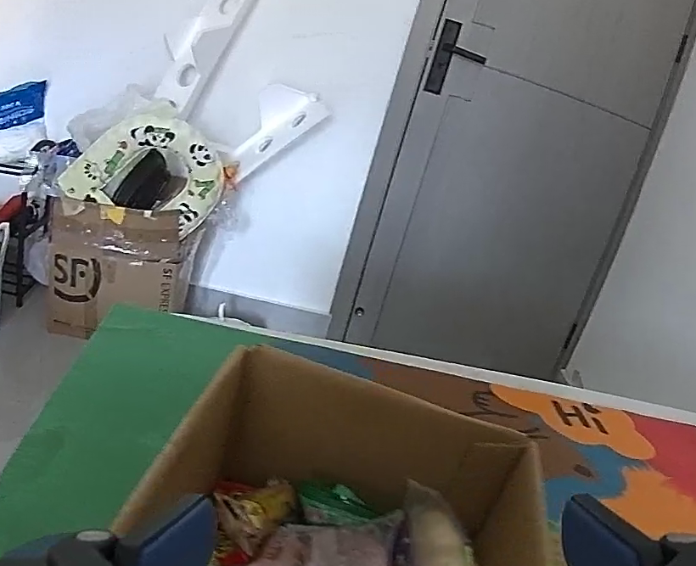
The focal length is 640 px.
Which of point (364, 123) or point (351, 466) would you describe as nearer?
point (351, 466)

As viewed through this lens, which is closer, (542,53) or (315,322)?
(542,53)

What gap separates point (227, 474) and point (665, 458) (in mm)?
406

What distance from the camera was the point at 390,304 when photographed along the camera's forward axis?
6.787ft

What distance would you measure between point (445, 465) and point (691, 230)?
1597mm

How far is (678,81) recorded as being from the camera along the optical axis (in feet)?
5.82

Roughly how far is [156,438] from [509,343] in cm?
188.8

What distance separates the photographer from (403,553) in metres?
0.26

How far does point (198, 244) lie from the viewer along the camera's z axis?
1867 millimetres

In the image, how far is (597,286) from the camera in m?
2.04

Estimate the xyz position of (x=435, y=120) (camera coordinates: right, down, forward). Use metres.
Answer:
(0.256, -0.491, 1.843)

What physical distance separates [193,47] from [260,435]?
1.55m

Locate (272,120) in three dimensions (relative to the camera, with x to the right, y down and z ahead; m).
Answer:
(-0.217, -0.460, 1.748)

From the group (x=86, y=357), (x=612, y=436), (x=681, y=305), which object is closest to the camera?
(x=86, y=357)

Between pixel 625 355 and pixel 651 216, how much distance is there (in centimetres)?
44.5

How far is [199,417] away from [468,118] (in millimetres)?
1738

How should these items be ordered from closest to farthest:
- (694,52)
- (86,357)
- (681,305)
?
(86,357) < (681,305) < (694,52)

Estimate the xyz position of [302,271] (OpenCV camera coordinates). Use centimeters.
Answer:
(-14.4, -3.9, 201.0)

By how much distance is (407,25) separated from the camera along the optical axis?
1733 mm

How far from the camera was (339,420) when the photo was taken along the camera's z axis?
0.31m

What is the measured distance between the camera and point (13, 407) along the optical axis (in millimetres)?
1393

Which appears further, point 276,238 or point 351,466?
point 276,238

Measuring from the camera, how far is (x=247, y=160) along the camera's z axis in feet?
5.76
